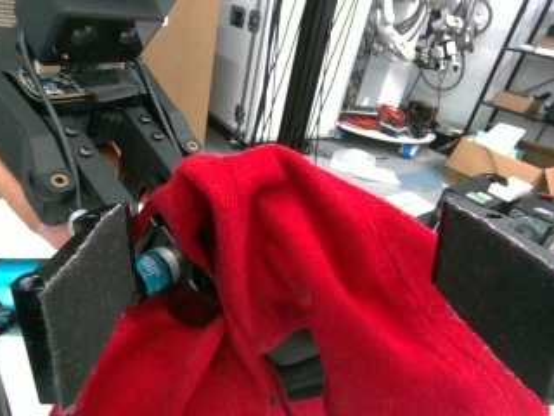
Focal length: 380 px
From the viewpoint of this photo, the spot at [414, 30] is 2.793 m away.
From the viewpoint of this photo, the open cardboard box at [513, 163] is 2.289 m away.
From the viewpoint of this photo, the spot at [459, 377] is 0.101 m away.
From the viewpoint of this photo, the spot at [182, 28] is 1.702 m away.
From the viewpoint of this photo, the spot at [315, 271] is 0.096 m away.
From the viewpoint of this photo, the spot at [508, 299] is 0.079 m away.
